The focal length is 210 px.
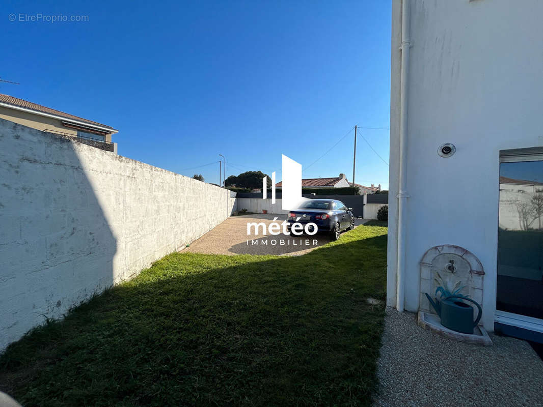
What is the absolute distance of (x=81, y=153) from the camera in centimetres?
262

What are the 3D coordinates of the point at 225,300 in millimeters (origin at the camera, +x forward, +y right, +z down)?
(2904, -627, 1326)

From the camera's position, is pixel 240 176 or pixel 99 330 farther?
pixel 240 176

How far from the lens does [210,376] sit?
1.69 meters

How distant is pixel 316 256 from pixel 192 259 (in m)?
2.93

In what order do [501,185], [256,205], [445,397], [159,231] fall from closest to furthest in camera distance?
[445,397], [501,185], [159,231], [256,205]

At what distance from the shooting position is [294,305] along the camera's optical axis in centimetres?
284

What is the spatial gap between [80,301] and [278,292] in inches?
99.1

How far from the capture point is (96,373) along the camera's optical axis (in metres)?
1.68

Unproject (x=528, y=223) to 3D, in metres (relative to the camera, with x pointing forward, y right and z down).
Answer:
(2.76, 3.32, 0.26)

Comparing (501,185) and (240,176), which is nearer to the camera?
(501,185)

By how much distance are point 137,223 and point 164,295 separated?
146cm

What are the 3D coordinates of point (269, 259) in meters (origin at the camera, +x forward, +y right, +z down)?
(5.02, -0.04, 1.31)

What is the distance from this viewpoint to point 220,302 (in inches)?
112

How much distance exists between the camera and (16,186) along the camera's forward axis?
1.90 metres

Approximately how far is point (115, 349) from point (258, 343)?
130cm

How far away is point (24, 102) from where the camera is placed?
600 inches

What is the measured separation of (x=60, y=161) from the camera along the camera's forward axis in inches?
92.4

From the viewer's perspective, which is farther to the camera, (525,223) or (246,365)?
(525,223)

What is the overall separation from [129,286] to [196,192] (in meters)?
4.29

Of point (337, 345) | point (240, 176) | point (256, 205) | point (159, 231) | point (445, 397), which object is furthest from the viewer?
point (240, 176)

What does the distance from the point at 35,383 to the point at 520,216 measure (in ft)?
17.2

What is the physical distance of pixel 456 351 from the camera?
2012 millimetres
